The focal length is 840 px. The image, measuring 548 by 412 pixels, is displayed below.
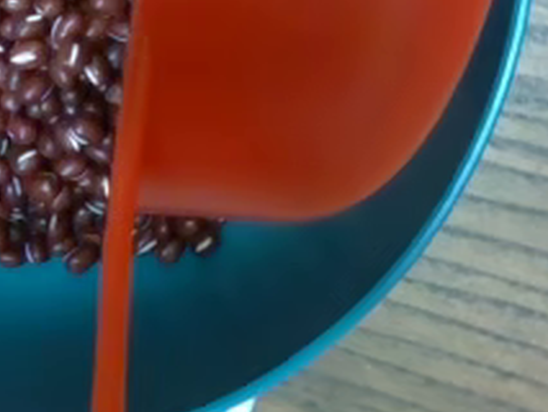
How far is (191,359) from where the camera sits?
0.491 ft

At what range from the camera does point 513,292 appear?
0.783ft

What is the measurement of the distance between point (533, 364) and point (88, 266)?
127mm

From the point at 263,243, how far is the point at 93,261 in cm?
4.0

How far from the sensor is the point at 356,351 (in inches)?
9.42

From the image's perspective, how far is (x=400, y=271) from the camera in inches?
5.17

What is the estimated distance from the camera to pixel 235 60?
0.097 m

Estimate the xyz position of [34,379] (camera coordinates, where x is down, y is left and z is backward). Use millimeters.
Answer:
(33, 46, -154)

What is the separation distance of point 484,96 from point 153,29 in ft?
0.189

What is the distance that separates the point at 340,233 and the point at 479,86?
0.037 metres

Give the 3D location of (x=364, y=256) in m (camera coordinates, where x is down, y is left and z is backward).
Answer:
(0.008, -0.014, -0.143)

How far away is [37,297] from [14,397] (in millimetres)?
36

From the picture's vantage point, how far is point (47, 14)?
0.546ft

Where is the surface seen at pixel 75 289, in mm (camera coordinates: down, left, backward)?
(19, 45, -183)

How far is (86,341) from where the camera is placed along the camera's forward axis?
0.169m

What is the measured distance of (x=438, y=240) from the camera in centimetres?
23.7

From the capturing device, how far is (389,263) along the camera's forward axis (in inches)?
5.25
